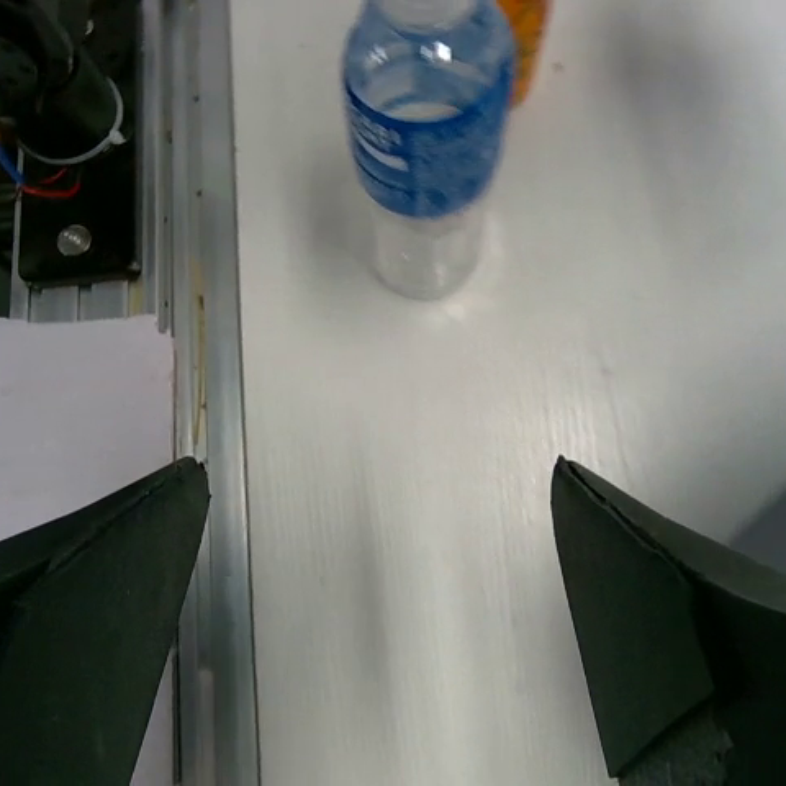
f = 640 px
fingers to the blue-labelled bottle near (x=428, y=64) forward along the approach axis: 14.2 centimetres
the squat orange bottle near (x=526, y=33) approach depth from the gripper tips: 28.4 centimetres
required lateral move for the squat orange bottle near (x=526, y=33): right
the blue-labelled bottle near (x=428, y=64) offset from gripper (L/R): right: 1.3 centimetres
